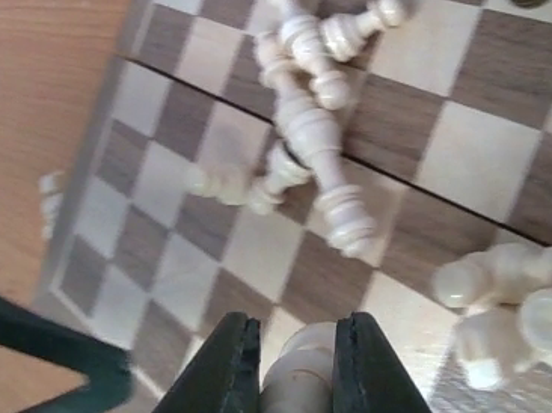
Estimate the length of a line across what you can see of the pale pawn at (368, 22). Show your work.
True size ~ 2.8 cm
Opposite edges: (326, 44), (405, 5)
Size in the image = sqrt((405 - 326)**2 + (44 - 5)**2) = 88 px
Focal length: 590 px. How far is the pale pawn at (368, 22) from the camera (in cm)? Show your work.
Depth = focal length * true size / size in the image = 590 * 2.8 / 88 = 18.8 cm
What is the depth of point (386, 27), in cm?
19.2
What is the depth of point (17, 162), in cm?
37.6
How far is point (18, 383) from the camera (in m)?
0.341
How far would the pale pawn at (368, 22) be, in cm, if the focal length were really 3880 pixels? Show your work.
Depth = focal length * true size / size in the image = 3880 * 2.8 / 88 = 123.5 cm
